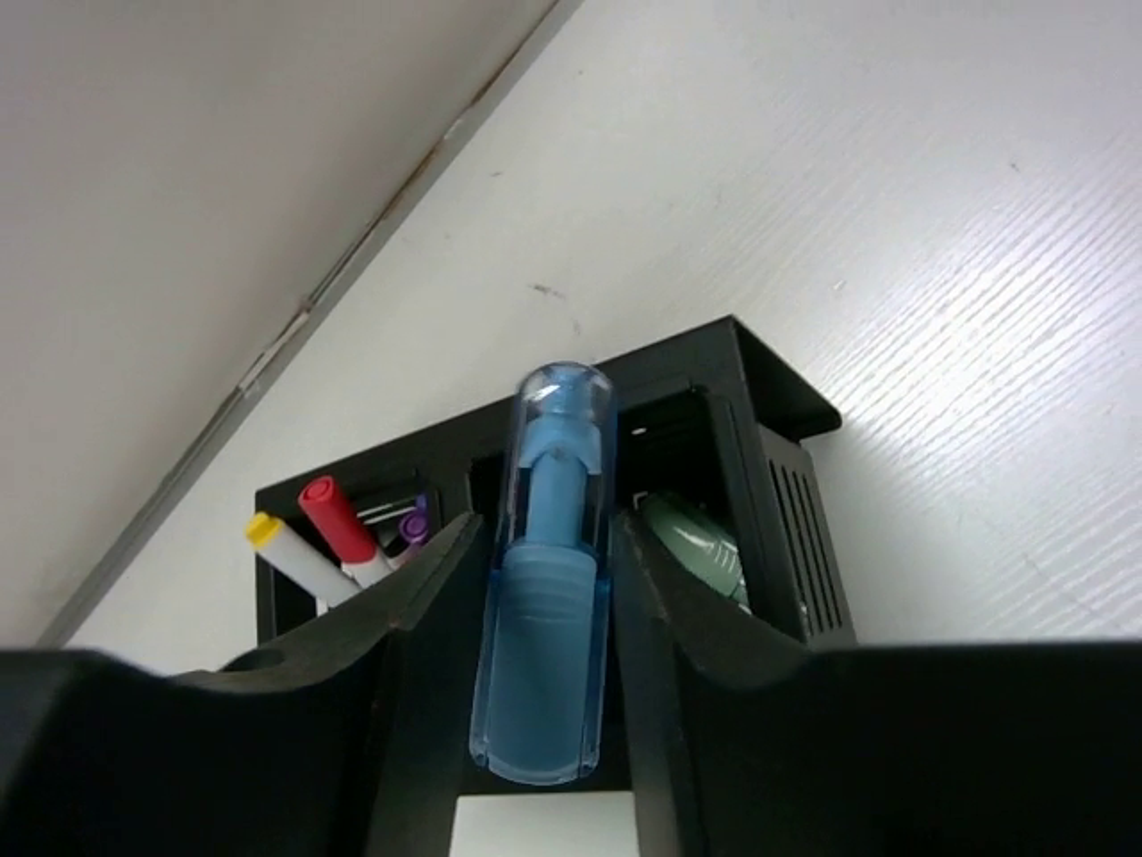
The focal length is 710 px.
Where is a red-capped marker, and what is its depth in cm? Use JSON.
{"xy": [331, 511], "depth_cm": 22.0}
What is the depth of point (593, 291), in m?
0.355
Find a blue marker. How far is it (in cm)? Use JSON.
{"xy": [550, 538], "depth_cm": 13.5}
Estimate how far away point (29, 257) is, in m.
0.377
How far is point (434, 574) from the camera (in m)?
0.106
